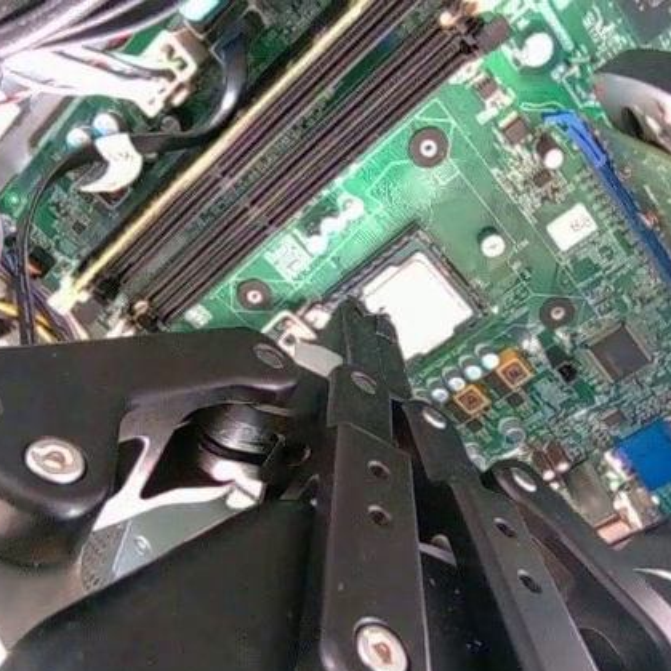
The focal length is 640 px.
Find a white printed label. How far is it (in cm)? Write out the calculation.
Position in the image: (574, 225)
Opposite edges: (555, 240), (590, 215)
Size in pixels = sqrt((590 - 555)**2 + (240 - 215)**2) = 43 px
Actual size ~ 1.3 cm
Distance from the camera = focal length * actual size / size in pixels = 640 * 1.3 / 43 = 19.3 cm
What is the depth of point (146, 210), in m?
0.166
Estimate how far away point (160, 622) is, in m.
0.063
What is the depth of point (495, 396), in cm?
24.0
